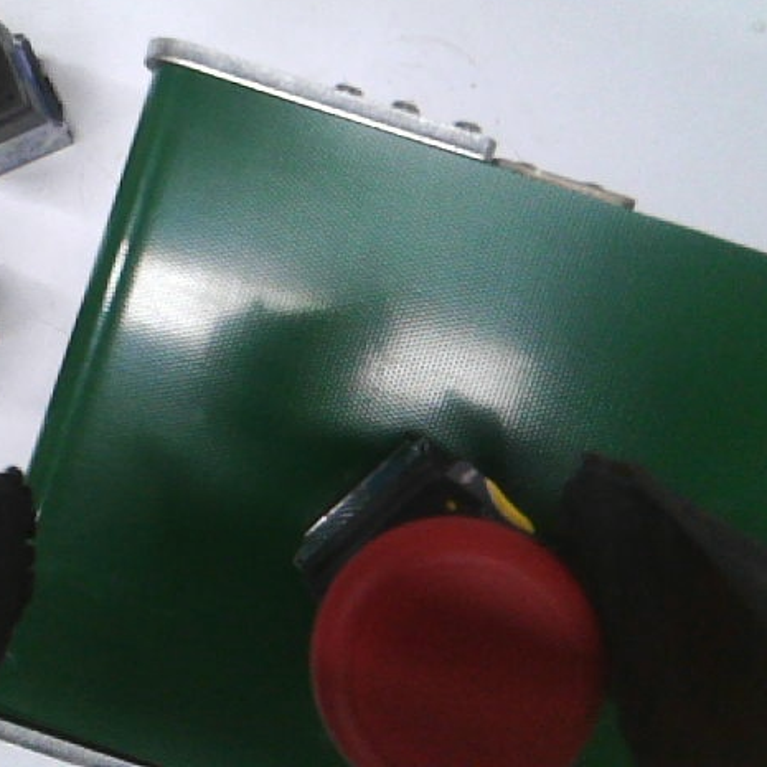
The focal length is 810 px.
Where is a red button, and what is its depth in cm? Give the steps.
Location: (457, 652)
Edges: (312, 642), (599, 642)
Apparent size = 599 - 312 = 287 px
Real size ≈ 3.8 cm
Distance = focal length × real size / apparent size = 810 × 3.8 / 287 = 10.7 cm
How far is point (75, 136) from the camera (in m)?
0.25
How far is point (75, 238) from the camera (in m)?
0.25
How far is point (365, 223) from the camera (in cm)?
17.9
